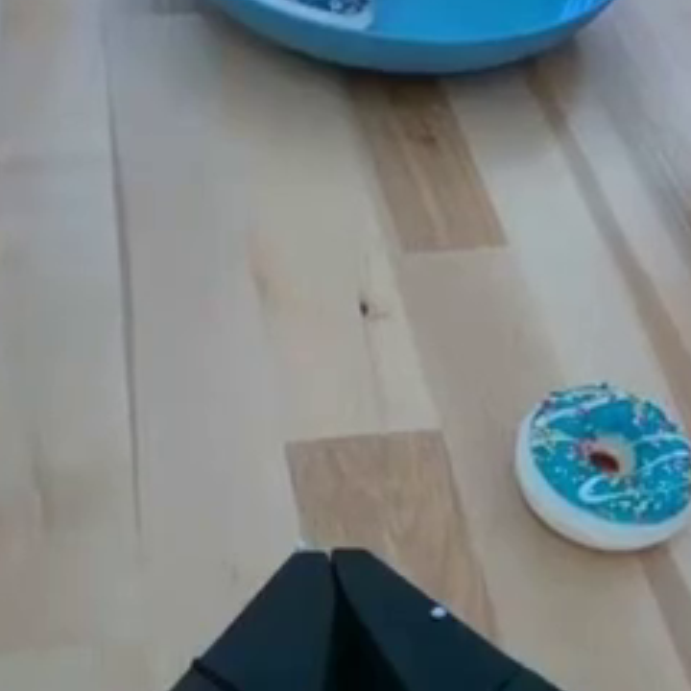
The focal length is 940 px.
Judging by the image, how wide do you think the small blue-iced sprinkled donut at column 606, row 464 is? 4.8cm.
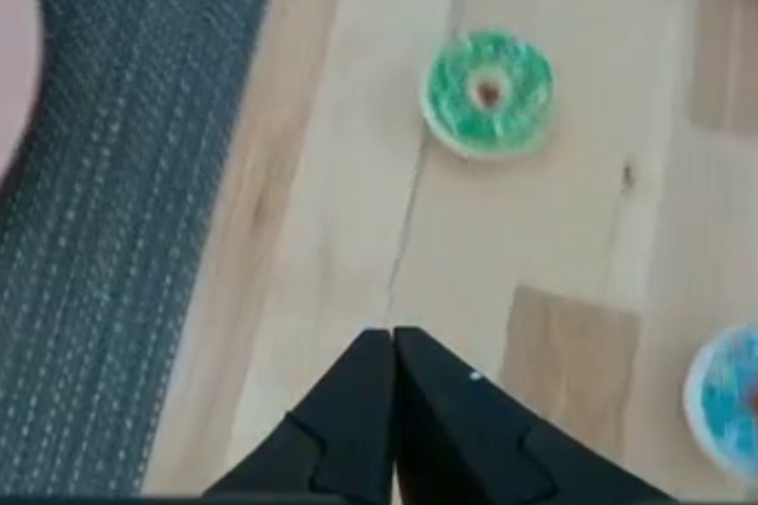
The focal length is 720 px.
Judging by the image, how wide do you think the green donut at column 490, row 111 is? 4.5cm.
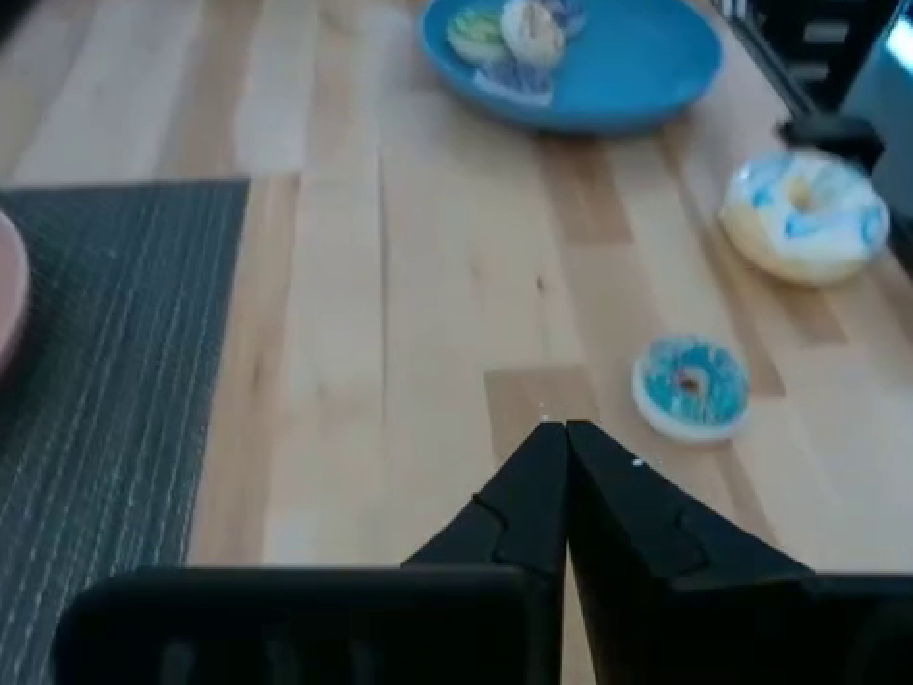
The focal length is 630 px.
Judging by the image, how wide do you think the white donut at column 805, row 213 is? 8.1cm.
